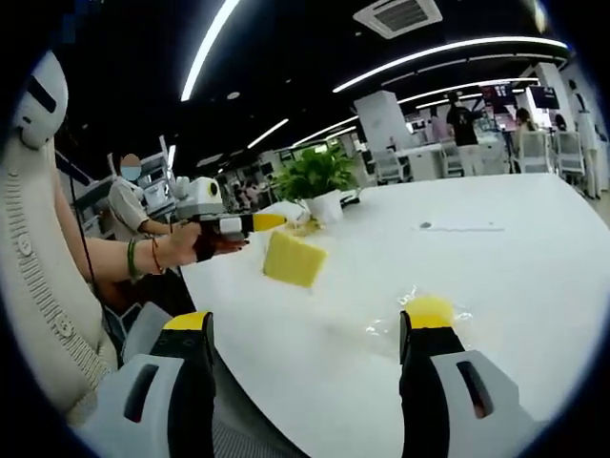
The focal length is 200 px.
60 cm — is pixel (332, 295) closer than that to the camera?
yes

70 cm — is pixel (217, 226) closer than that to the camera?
yes

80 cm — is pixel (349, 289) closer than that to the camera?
yes

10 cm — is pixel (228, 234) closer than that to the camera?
no

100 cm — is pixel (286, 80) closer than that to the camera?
no

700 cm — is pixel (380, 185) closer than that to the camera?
yes

